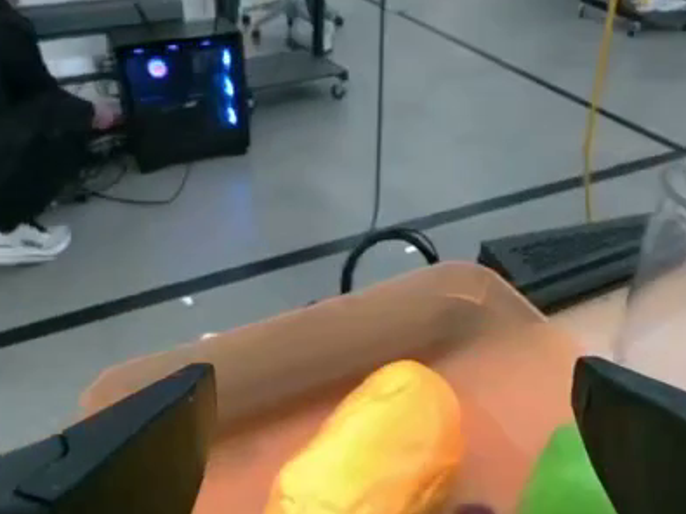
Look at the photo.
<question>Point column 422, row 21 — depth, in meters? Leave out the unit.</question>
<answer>3.66</answer>
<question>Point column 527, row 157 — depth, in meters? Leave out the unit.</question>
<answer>2.23</answer>
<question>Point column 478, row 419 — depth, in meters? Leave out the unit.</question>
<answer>0.27</answer>
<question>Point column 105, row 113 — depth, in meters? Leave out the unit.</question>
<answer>2.22</answer>
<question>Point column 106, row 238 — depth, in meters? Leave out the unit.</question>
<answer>1.79</answer>
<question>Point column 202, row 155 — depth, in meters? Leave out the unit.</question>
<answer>2.22</answer>
